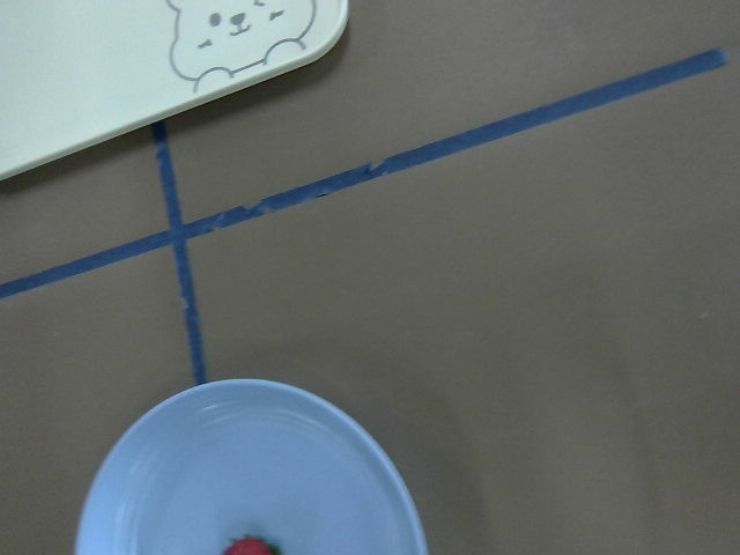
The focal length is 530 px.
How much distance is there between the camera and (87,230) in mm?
353

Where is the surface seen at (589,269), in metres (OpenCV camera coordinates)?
(0.116, -0.003, 0.285)

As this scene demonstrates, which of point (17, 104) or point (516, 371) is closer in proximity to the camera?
point (516, 371)

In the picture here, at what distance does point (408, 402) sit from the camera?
296 millimetres

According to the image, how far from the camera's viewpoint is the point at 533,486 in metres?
0.278

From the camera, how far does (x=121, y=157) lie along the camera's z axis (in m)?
0.353

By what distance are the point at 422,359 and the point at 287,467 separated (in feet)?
0.323

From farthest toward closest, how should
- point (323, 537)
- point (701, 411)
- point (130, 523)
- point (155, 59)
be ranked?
point (155, 59)
point (130, 523)
point (323, 537)
point (701, 411)

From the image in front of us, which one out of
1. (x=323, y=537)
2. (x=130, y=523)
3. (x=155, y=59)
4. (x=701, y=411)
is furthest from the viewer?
(x=155, y=59)

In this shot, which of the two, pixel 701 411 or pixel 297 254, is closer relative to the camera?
pixel 701 411

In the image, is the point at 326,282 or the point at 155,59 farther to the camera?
the point at 155,59

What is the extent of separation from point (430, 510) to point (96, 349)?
228mm

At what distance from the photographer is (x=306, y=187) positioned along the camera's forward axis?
0.324 meters

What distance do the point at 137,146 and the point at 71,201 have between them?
2.33 inches

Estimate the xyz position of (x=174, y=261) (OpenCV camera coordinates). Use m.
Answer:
(-0.124, -0.009, 0.337)

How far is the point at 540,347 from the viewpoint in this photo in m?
0.285

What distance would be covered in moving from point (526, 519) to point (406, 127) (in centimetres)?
22.5

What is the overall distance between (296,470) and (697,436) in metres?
0.210

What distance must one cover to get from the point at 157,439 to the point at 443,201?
0.218 metres

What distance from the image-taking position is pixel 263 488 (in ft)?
0.997

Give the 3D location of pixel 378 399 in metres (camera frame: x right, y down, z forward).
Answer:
(0.004, 0.069, 0.300)

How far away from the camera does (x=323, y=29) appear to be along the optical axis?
32.9 centimetres

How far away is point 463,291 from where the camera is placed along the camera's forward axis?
29.7 centimetres
